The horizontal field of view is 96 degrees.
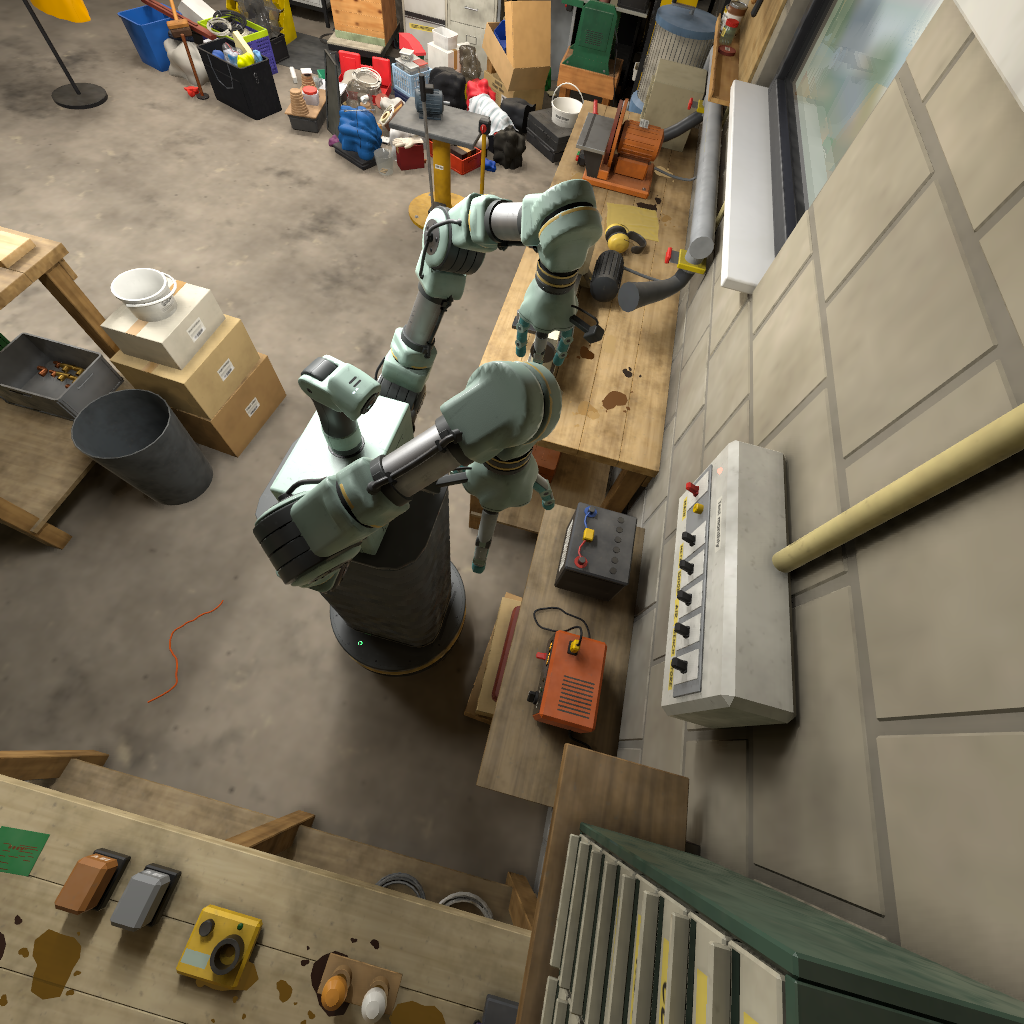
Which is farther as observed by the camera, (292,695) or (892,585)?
(292,695)

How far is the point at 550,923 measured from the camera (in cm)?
63.8

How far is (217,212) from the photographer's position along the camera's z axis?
10.612 ft

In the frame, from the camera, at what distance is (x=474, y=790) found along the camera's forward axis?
1.811 metres

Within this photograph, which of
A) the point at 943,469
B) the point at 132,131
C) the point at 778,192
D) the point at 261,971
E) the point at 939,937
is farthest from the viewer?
the point at 132,131

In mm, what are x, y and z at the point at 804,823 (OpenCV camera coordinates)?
(339, 361, 529)

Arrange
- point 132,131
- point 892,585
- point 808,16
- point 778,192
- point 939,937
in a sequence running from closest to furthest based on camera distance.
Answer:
1. point 939,937
2. point 892,585
3. point 778,192
4. point 808,16
5. point 132,131

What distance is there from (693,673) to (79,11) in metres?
5.697

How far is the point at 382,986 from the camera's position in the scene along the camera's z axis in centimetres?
87.6

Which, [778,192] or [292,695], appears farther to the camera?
[292,695]

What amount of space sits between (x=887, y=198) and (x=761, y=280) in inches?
16.44

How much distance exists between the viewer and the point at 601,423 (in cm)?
159.8

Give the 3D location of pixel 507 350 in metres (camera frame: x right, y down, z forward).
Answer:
(-0.017, -0.605, 1.709)

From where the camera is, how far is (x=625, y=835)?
0.678m

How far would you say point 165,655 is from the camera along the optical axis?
1913 mm

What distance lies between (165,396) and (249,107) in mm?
3348

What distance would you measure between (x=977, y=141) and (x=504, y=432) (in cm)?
69.4

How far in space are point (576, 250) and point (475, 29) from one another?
5.591 meters

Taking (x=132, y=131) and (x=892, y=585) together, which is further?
(x=132, y=131)

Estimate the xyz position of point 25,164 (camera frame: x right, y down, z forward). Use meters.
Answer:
(-3.463, -2.474, 3.250)

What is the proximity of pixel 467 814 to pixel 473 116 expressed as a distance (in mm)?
4013

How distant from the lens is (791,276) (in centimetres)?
94.9

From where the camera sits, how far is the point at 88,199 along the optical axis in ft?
10.342
